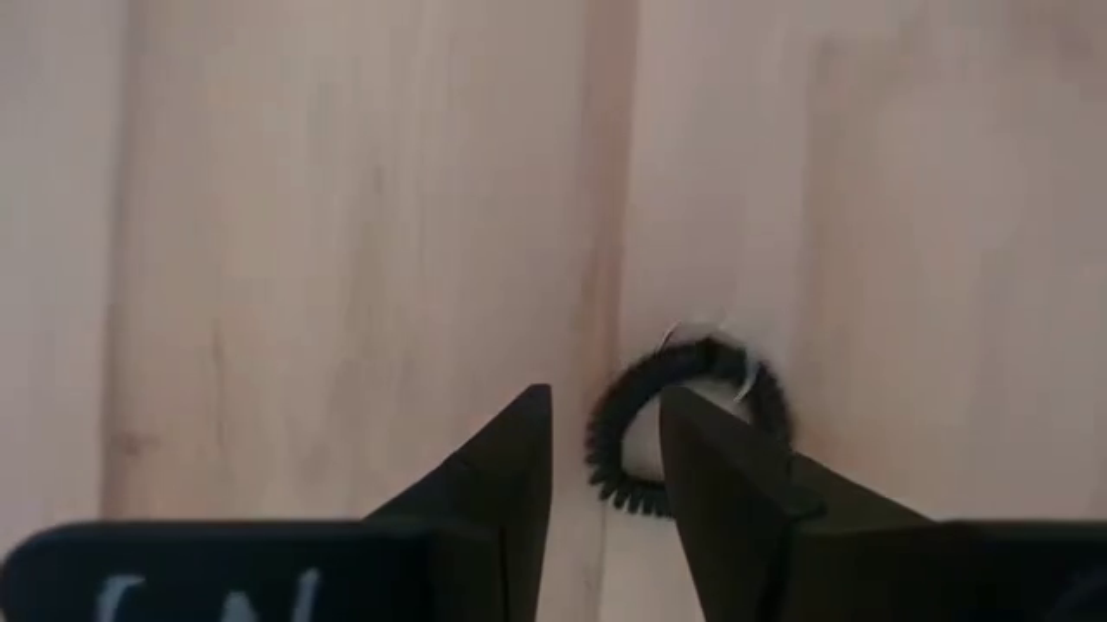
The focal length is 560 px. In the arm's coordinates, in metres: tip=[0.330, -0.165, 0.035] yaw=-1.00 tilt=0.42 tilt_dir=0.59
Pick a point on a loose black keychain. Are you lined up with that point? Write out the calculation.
Loose black keychain: pixel (616, 418)
Going straight down, the gripper lands at: (598, 398)
Offset right in the picture ≈ 0.005 m
Offset up in the picture ≈ -0.005 m
Picture right, in the arm's axes = (cos(yaw), sin(yaw)) = (cos(-1.00), sin(-1.00)) = (0.540, -0.841)
Picture up, in the arm's axes = (-sin(yaw), cos(yaw)) = (0.841, 0.540)
Move = offset right * picture right + offset up * picture up = 0.005 * (0.540, -0.841) + (-0.005) * (0.841, 0.540) = (-0.002, -0.007) m
New position = tip + move = (0.330, -0.165) + (-0.002, -0.007) = (0.328, -0.172) m
Distance to move = sqrt((-0.002)^2 + (-0.007)^2) = 0.007 m
Lined up (within 0.02 m)? 0.007 < 0.02, so yes
